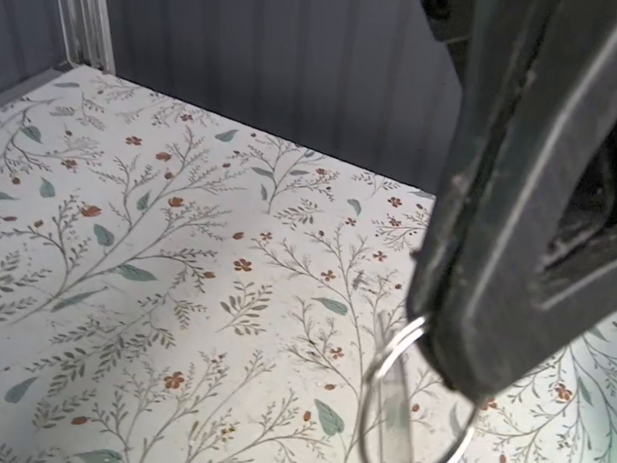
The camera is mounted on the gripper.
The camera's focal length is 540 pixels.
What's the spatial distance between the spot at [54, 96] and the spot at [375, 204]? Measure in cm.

37.9

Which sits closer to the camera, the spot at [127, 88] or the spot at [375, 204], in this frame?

spot at [375, 204]

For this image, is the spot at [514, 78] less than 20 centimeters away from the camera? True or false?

true

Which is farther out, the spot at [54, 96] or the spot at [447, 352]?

spot at [54, 96]

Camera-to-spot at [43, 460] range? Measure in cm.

37.9

